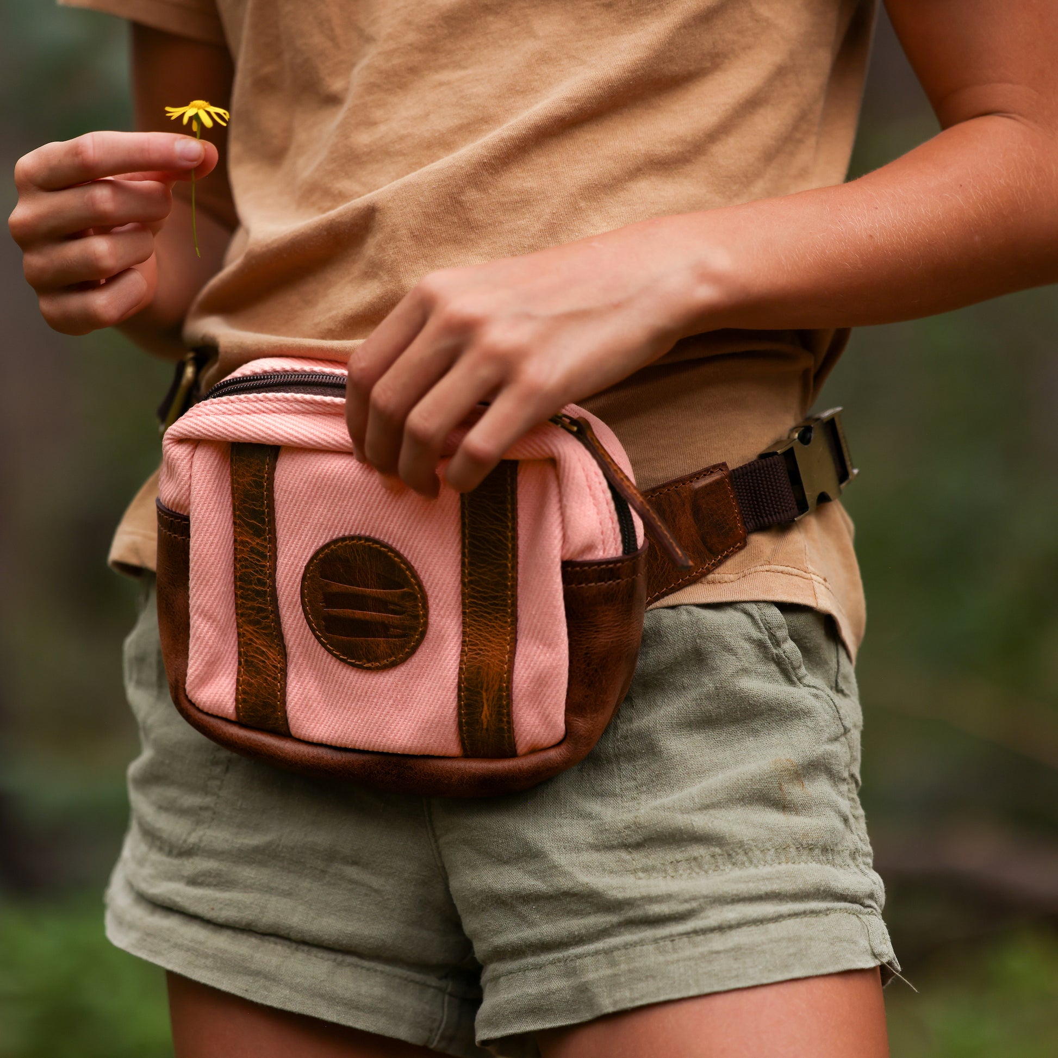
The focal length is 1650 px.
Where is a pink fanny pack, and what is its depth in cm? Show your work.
Position in the image: (408, 591)
Endpoints: (157, 566), (742, 545)
Size in pixels = √((742 − 157)² + (566 − 545)²) = 585 px
True size ≈ 24.6 cm
Distance from the camera = focal length × true size ÷ size in pixels = 1650 × 24.6 ÷ 585 = 69.4 cm
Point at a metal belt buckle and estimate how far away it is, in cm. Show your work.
Position in the image: (816, 460)
Endpoints: (810, 511), (820, 415)
Size in pixels = √((820 − 810)² + (511 − 415)²) = 97 px
True size ≈ 4.4 cm
Distance from the camera = focal length × true size ÷ size in pixels = 1650 × 4.4 ÷ 97 = 74.8 cm
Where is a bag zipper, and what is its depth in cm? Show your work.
Position in the image: (566, 422)
Endpoints: (223, 380), (689, 562)
Size in pixels = √((689 − 223)² + (562 − 380)²) = 500 px
True size ≈ 20.3 cm
Distance from the camera = focal length × true size ÷ size in pixels = 1650 × 20.3 ÷ 500 = 67.0 cm
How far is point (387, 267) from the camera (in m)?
0.727
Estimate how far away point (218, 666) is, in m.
0.728
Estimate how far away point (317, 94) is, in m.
0.802
